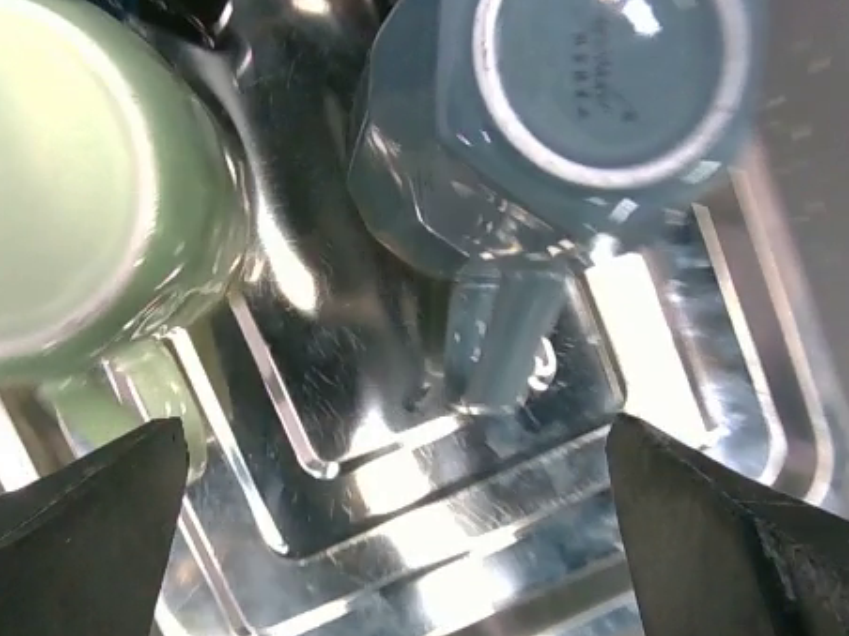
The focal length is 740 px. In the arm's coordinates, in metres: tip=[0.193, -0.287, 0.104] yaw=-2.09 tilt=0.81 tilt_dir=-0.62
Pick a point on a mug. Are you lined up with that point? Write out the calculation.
Mug: pixel (14, 201)
Where the gripper would land, going straight down: (369, 382)
Gap right in the image: about -0.074 m
Gap up in the image: about 0.047 m
Image right, in the arm's axes = (cos(yaw), sin(yaw)) = (cos(-2.09), sin(-2.09)) = (-0.496, -0.868)
Image up, in the arm's axes = (-sin(yaw), cos(yaw)) = (0.868, -0.496)
Move = gap right * image right + gap up * image up = -0.074 * (-0.496, -0.868) + 0.047 * (0.868, -0.496) = (0.077, 0.041) m
New position = tip + move = (0.193, -0.287) + (0.077, 0.041) = (0.270, -0.246) m
Distance to move = sqrt(0.077^2 + 0.041^2) = 0.087 m
Lined up (within 0.02 m)? 0.087 >= 0.02, so no
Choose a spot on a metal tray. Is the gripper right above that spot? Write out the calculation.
Metal tray: pixel (385, 558)
Where the gripper would land, going straight down: (369, 382)
Gap right in the image: about 0.004 m
Gap up in the image: about -0.060 m
Image right, in the arm's axes = (cos(yaw), sin(yaw)) = (cos(-2.09), sin(-2.09)) = (-0.496, -0.868)
Image up, in the arm's axes = (-sin(yaw), cos(yaw)) = (0.868, -0.496)
Move = gap right * image right + gap up * image up = 0.004 * (-0.496, -0.868) + (-0.060) * (0.868, -0.496) = (-0.054, 0.026) m
New position = tip + move = (0.193, -0.287) + (-0.054, 0.026) = (0.139, -0.261) m
Distance to move = sqrt((-0.054)^2 + 0.026^2) = 0.060 m
Lined up (within 0.02 m)? 0.060 >= 0.02, so no
